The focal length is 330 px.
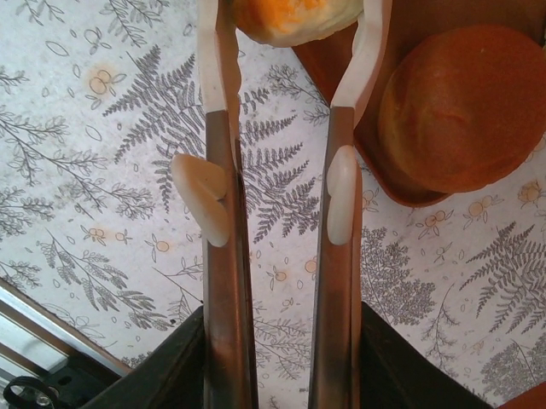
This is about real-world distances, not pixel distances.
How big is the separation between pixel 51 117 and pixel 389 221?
0.23m

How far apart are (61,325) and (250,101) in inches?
8.22

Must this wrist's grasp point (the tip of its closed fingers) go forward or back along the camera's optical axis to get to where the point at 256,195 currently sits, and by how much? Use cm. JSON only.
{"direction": "forward", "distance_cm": 12.4}

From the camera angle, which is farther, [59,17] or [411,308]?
[411,308]

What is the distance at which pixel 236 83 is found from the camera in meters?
0.10

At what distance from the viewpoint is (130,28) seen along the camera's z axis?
171mm

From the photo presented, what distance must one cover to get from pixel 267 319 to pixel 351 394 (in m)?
0.20

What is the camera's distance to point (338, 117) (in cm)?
8.6

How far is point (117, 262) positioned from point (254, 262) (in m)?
0.09

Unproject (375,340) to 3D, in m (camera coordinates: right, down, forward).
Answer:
(0.021, 0.028, 0.069)

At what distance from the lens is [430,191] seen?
9.03 inches

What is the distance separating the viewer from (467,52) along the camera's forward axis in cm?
16.2

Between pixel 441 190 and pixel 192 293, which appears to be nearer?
pixel 441 190

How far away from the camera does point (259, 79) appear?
191 mm

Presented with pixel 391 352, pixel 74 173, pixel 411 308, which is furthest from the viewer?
pixel 411 308

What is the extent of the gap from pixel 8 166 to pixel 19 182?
0.035 ft

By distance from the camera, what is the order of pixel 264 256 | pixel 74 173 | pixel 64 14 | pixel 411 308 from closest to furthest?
pixel 64 14, pixel 74 173, pixel 264 256, pixel 411 308

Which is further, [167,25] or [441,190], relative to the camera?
[441,190]

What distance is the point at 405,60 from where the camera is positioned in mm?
185

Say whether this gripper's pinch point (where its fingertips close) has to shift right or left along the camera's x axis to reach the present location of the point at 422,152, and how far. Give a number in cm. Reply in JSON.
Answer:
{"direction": "right", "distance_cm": 7.9}

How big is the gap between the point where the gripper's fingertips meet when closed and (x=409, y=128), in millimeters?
131

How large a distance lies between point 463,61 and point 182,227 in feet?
0.61

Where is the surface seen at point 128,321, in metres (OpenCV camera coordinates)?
(-0.109, 0.085, 0.247)

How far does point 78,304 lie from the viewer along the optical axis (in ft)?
0.77

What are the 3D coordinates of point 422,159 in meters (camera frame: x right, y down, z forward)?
(0.082, -0.027, 0.183)

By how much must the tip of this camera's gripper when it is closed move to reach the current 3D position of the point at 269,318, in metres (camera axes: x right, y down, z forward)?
(-0.006, 0.056, 0.169)

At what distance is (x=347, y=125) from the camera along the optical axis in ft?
0.28
